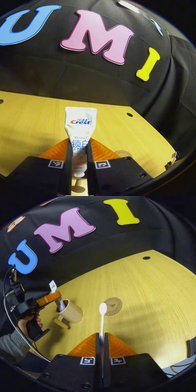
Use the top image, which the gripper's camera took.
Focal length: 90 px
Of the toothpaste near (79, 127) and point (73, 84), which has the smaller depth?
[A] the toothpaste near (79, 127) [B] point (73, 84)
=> [A]
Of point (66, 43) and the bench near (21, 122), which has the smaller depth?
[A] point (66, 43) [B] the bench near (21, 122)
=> [B]
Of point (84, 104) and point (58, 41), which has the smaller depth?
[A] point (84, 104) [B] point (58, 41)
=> [B]
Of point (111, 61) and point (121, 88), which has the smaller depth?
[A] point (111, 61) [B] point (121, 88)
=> [A]
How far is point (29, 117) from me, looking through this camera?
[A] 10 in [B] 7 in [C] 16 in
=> [A]
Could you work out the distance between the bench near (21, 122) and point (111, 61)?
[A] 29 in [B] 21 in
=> [B]
